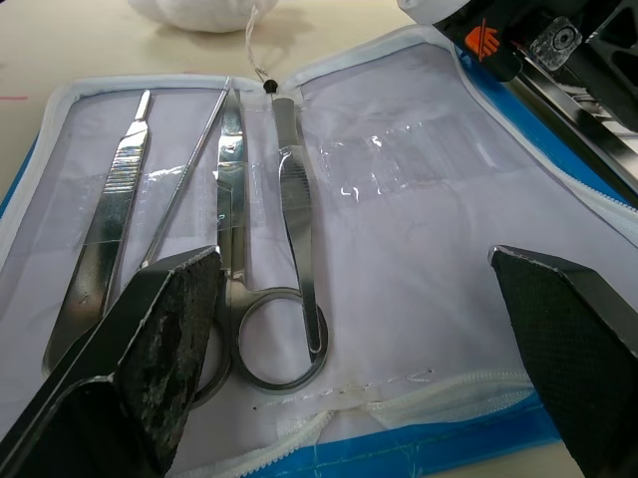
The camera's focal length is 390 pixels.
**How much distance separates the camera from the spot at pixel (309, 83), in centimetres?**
15.9 cm or so.

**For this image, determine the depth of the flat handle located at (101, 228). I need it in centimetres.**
Somewhere near 10.8 cm.

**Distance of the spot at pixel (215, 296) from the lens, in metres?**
Approximately 0.090 m.

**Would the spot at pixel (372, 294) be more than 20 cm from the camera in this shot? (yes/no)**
no

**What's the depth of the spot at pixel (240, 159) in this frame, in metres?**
I'd estimate 0.127 m.

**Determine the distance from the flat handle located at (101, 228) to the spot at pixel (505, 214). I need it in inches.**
~4.5 in

